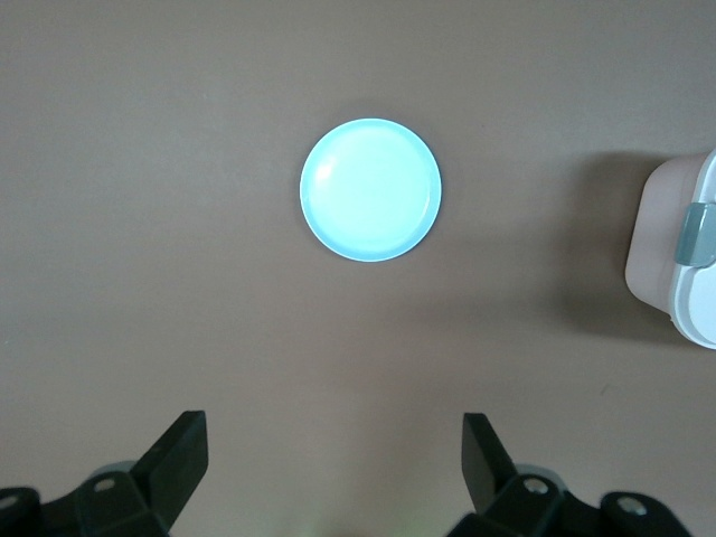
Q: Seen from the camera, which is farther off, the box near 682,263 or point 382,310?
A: Point 382,310
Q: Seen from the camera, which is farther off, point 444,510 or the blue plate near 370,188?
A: Point 444,510
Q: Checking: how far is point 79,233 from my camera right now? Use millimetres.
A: 602 mm
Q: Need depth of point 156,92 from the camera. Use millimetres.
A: 568 mm
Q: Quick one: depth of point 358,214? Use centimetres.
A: 58.9 cm
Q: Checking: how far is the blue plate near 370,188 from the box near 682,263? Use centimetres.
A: 36.5 cm
